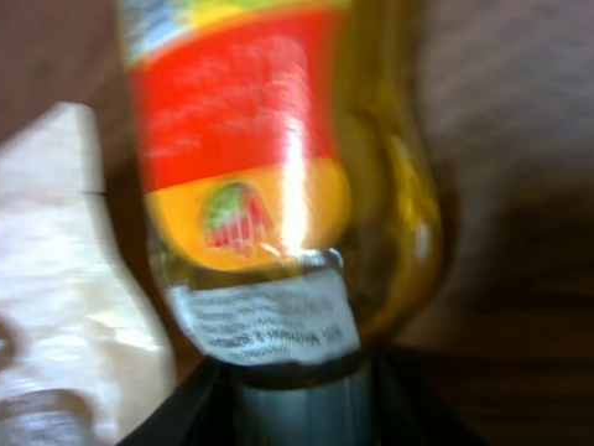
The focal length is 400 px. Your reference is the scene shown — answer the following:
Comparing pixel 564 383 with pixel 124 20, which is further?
pixel 124 20

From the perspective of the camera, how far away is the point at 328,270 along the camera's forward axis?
0.230ft

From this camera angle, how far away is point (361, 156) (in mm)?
73

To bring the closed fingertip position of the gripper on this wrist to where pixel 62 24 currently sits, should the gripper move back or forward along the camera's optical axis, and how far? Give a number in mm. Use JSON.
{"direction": "forward", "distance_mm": 68}

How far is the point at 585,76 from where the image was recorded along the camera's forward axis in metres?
0.07

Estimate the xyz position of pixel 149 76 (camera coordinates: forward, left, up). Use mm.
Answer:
(77, 28, 28)

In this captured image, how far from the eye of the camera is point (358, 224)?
72 millimetres

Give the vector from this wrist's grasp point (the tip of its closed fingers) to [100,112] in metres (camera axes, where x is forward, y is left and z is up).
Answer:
(0.058, 0.078, 0.076)

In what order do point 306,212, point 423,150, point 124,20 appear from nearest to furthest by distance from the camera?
point 306,212 → point 423,150 → point 124,20

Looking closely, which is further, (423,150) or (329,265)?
(423,150)

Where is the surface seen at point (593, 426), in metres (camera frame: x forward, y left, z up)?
(0.076, -0.059, -0.040)

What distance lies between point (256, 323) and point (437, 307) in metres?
0.04

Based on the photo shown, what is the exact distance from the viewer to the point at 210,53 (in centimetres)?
7.1

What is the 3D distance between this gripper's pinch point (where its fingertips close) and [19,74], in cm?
18.3

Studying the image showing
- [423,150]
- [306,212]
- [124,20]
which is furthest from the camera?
[124,20]

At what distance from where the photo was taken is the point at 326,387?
0.240 feet

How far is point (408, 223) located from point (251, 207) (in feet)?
0.11

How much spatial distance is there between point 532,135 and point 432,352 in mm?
52

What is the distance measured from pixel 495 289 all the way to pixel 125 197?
0.405ft

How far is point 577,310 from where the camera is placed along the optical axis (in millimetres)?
76

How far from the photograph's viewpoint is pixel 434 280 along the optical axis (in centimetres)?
8.9

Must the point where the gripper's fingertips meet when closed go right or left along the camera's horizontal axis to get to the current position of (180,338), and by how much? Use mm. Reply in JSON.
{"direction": "left", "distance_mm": 43}

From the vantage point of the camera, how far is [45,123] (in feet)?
0.56

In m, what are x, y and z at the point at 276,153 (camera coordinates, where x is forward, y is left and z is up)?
(0.069, 0.003, 0.012)

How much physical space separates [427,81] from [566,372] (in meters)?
0.07
